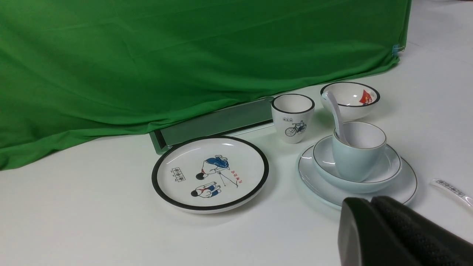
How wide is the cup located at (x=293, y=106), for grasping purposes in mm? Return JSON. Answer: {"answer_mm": 68}
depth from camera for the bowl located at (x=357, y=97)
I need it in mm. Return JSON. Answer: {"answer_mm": 698}
